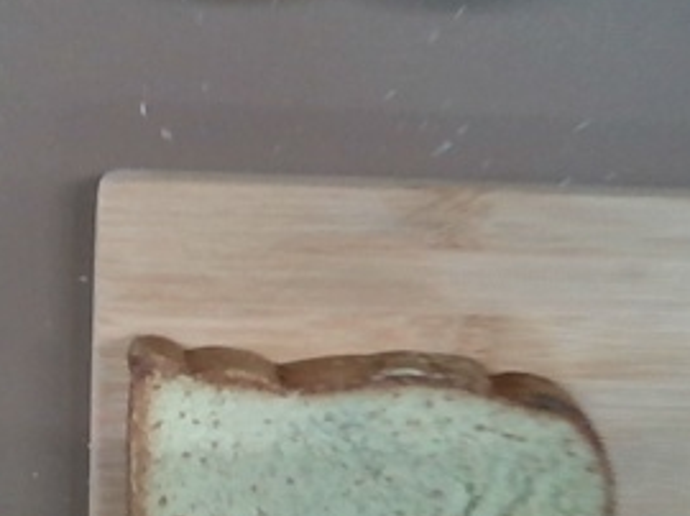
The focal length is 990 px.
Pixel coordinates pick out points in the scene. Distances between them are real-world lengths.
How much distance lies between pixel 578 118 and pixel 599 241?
0.116ft

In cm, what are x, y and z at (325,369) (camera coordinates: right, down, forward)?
(-0.6, 3.1, 27.9)

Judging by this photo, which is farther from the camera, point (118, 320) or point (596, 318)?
point (596, 318)

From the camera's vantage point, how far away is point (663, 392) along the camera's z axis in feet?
1.010

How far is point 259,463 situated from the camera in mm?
273

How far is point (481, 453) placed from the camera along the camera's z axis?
0.941 ft

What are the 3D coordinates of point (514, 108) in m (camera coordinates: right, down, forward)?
(0.047, -0.042, 0.290)

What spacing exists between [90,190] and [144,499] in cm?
8.7

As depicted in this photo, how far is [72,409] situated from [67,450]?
0.52 inches

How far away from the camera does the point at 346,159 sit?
28.3cm

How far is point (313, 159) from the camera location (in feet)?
0.923

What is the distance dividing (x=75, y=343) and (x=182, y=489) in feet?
0.171

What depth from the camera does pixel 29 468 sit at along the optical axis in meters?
0.285

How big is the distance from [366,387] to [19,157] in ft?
0.376

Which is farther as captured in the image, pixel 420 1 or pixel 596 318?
pixel 596 318

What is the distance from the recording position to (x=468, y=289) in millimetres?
287

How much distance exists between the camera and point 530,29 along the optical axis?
0.935 feet

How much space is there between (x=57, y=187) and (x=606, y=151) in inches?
6.19

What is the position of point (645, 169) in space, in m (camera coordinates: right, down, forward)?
(0.085, -0.025, 0.303)

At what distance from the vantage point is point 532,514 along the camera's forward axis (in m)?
0.294
